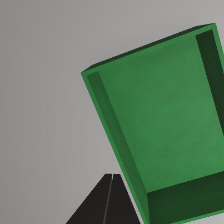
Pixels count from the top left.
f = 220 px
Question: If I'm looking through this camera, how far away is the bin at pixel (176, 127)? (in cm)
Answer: Approx. 39.1 cm.

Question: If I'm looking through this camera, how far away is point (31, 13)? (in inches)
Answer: Approx. 13.9 in.

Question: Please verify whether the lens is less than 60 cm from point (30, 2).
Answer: Yes.

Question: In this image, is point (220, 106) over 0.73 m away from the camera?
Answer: No.

